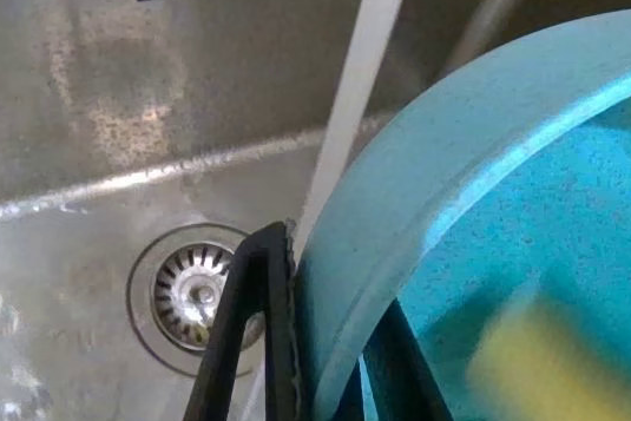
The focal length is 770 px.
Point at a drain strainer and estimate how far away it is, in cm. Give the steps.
Location: (179, 271)
Opposite edges: (153, 355), (197, 224)
Apparent size = √((197 - 153)² + (355 - 224)²) = 138 px
Real size ≈ 9.8 cm
Distance from the camera = focal length · real size / apparent size = 770 · 9.8 / 138 = 54.7 cm
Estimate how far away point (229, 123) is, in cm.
53.4
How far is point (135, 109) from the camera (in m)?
0.490
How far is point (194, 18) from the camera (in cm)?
44.0
